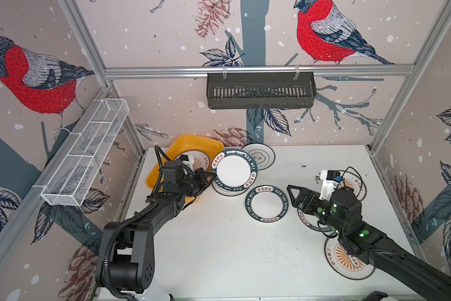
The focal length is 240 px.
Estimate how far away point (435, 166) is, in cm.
82.9
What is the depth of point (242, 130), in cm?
119.5
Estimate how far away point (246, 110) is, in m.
1.117
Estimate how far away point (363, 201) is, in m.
1.011
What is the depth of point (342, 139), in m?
1.228
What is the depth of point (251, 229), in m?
0.961
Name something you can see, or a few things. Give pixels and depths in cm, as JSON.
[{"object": "black hanging wire basket", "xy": [298, 90], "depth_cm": 95.7}]
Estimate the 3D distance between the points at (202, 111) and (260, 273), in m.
0.723
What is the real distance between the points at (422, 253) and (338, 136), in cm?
60.3
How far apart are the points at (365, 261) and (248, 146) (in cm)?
77.8
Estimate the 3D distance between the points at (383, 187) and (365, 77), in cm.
47.7
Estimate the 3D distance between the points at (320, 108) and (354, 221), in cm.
65.4
